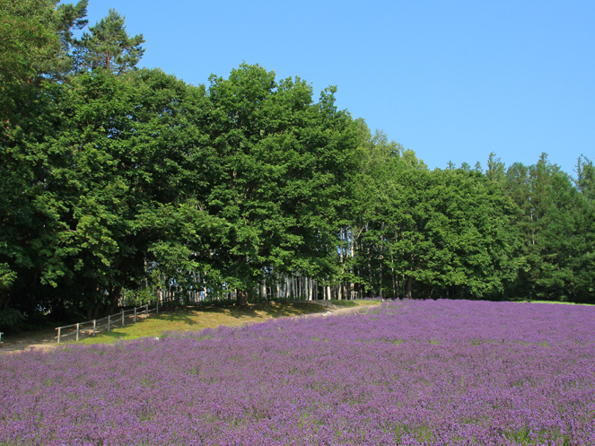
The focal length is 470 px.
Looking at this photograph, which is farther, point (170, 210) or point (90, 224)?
point (170, 210)

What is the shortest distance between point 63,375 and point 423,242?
4091 centimetres

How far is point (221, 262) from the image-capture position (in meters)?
31.7

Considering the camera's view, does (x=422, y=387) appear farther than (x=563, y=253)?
No

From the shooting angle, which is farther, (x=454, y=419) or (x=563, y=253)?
(x=563, y=253)

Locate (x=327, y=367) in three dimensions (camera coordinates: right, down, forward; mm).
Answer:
(690, 3386, 10896)

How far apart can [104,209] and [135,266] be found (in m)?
8.71

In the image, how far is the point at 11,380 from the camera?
34.9 feet

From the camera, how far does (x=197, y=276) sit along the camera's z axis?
33986 mm

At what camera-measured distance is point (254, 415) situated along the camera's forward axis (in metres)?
7.34

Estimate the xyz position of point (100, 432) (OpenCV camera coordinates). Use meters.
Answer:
(-2.76, 2.93, 6.48)

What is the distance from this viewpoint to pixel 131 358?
13.3 meters

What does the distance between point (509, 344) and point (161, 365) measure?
10106 millimetres

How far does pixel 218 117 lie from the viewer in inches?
1246

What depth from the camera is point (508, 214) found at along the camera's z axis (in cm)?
6710

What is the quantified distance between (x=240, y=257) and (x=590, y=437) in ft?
91.0

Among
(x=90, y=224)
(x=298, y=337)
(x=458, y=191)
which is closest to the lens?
(x=298, y=337)

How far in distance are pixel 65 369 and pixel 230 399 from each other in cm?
608

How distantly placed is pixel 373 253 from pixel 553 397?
142 feet

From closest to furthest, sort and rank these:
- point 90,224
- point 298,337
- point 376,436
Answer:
point 376,436, point 298,337, point 90,224

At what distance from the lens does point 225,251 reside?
3206 cm

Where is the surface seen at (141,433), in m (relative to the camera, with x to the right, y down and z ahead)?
(-2.18, 2.94, 6.45)

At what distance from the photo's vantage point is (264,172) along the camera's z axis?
30489mm
